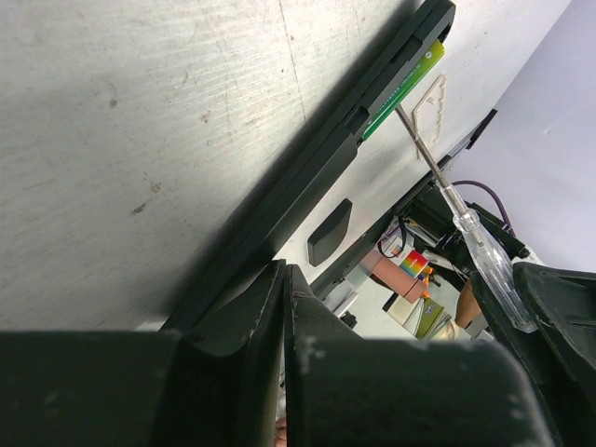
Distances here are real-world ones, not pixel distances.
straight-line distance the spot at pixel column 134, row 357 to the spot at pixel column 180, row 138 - 5.6 centimeters.
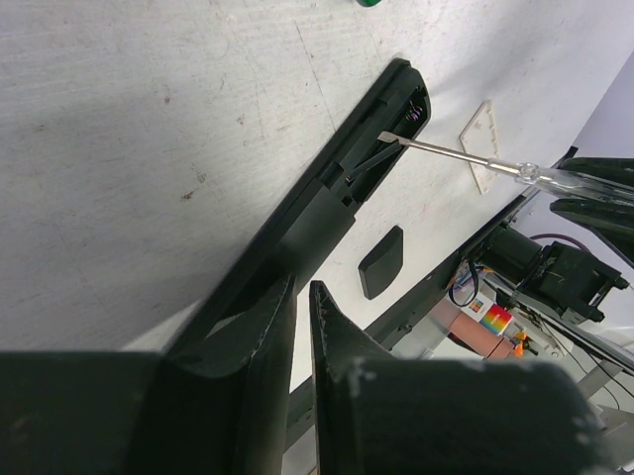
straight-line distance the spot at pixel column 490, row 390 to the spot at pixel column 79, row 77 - 8.4 centimeters.
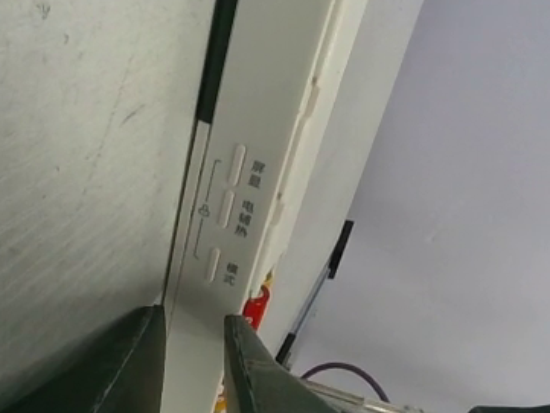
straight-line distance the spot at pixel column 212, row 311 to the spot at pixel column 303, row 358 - 75.9 centimeters.
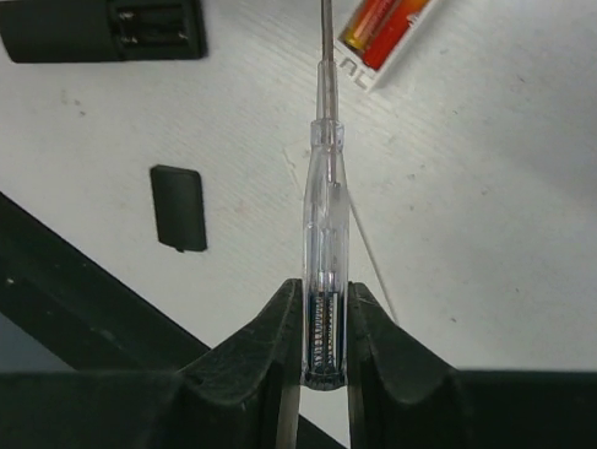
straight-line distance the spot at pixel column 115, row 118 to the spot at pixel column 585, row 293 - 30.1 centimeters.
